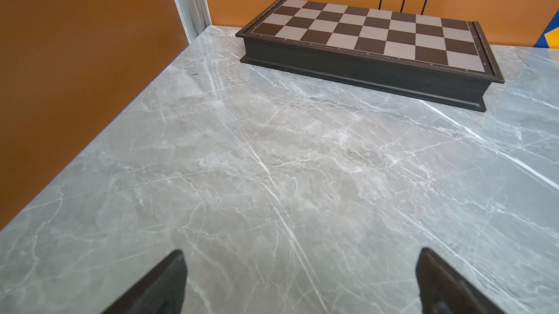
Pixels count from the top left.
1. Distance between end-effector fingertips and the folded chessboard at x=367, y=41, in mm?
~275 millimetres
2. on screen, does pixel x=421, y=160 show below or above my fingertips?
above
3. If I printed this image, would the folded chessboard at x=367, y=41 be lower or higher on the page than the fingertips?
higher
